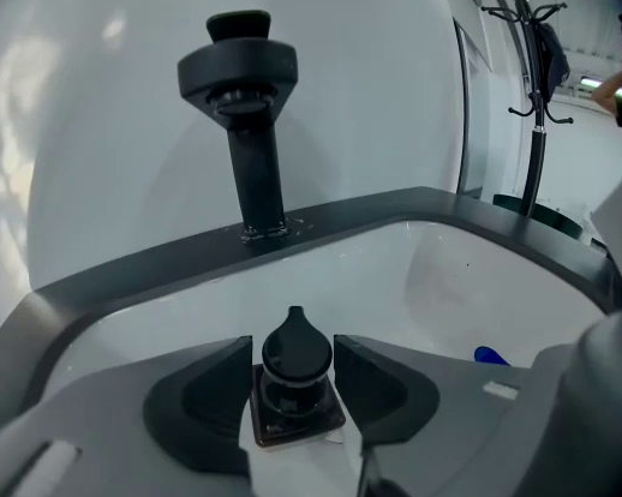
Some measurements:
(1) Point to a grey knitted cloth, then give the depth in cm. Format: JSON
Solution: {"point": null, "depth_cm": null}
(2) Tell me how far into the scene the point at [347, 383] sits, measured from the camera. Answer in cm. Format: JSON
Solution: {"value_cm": 7.4}
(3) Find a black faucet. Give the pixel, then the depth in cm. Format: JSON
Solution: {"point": [253, 127], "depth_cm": 13.1}
